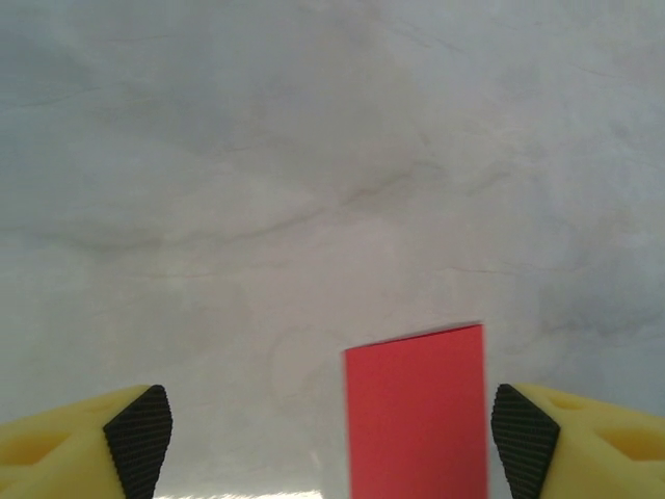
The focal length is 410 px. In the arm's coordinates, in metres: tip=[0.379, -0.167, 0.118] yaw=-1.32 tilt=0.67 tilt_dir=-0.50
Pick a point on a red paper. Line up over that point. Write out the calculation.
Red paper: at (414, 387)
Going straight down, the gripper lands at: (223, 334)
Error right in the picture ~ 0.106 m
Error up in the picture ~ -0.039 m
Picture right, in the arm's axes = (cos(yaw), sin(yaw)) = (cos(-1.32), sin(-1.32)) = (0.248, -0.969)
Picture up, in the arm's axes = (-sin(yaw), cos(yaw)) = (0.969, 0.248)
Move = error right * picture right + error up * picture up = 0.106 * (0.248, -0.969) + (-0.039) * (0.969, 0.248) = (-0.012, -0.112) m
New position = tip + move = (0.379, -0.167) + (-0.012, -0.112) = (0.367, -0.279) m
Length of the move = sqrt((-0.012)**2 + (-0.112)**2) = 0.113 m
Lined up before moving (within 0.02 m)? 0.113 >= 0.02, so no
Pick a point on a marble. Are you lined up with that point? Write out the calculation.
Marble: at (253, 189)
Going straight down, the gripper lands at: (223, 334)
Error right in the picture ~ 0.012 m
Error up in the picture ~ 0.064 m
Picture right, in the arm's axes = (cos(yaw), sin(yaw)) = (cos(-1.32), sin(-1.32)) = (0.248, -0.969)
Picture up, in the arm's axes = (-sin(yaw), cos(yaw)) = (0.969, 0.248)
Move = error right * picture right + error up * picture up = 0.012 * (0.248, -0.969) + 0.064 * (0.969, 0.248) = (0.065, 0.004) m
New position = tip + move = (0.379, -0.167) + (0.065, 0.004) = (0.444, -0.163) m
Length of the move = sqrt(0.065**2 + 0.004**2) = 0.065 m
Lined up (within 0.02 m)? 0.065 >= 0.02, so no
